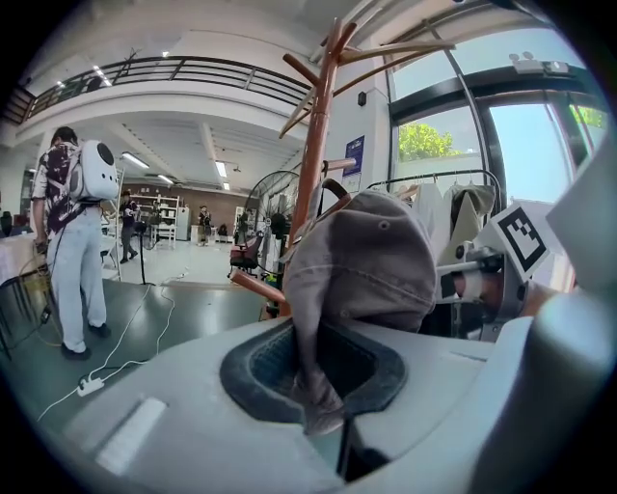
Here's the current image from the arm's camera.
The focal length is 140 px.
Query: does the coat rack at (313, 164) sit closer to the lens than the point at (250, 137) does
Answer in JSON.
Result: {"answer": true}
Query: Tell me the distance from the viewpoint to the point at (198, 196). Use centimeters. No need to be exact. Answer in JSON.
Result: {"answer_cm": 486}
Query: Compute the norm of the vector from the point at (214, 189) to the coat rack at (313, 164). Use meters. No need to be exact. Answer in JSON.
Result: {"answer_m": 6.56}
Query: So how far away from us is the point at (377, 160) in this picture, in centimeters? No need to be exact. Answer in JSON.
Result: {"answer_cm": 124}
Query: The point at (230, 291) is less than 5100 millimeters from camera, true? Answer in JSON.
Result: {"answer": true}
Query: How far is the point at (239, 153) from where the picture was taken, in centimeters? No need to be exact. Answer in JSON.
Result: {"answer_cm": 289}
